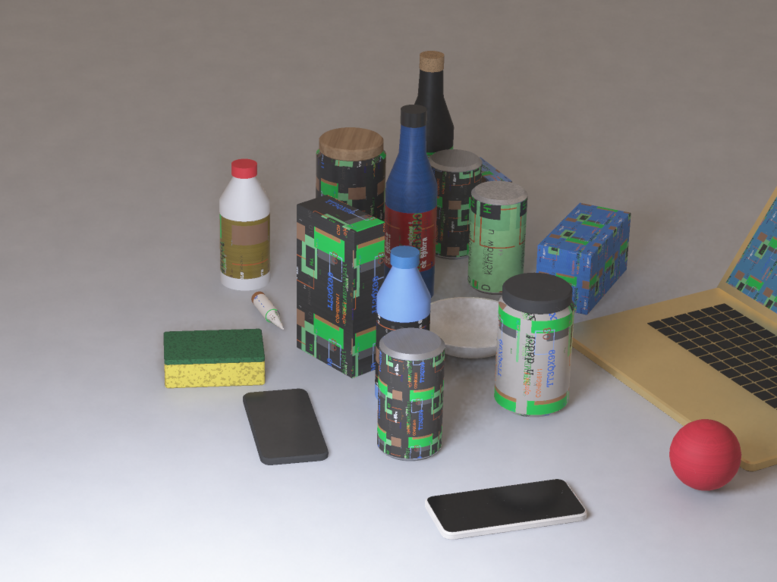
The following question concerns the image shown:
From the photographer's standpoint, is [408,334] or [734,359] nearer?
[408,334]

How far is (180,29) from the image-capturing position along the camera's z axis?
3.302 meters

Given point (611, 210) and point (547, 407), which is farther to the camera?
point (611, 210)

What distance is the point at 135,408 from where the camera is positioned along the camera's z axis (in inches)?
85.91

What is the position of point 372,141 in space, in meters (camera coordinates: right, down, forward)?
(-0.020, -0.182, 2.513)

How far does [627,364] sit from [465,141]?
2.301ft

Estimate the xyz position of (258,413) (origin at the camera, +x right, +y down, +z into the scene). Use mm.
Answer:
(-136, 128, 2160)

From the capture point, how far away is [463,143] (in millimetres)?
2882

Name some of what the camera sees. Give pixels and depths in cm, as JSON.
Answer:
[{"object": "jar", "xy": [534, 345], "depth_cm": 213.9}, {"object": "sponge", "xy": [214, 358], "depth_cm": 221.2}]

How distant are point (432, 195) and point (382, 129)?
0.565m

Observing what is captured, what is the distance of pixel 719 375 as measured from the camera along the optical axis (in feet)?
7.383

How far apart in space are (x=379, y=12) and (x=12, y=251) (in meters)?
1.058

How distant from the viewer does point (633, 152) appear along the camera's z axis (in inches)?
112.78

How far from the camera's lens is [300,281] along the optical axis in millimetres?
2274

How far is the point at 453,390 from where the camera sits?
7.321 ft

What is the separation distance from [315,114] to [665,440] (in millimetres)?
1002

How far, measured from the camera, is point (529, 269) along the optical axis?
251.4cm

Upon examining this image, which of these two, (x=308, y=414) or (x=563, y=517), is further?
(x=308, y=414)
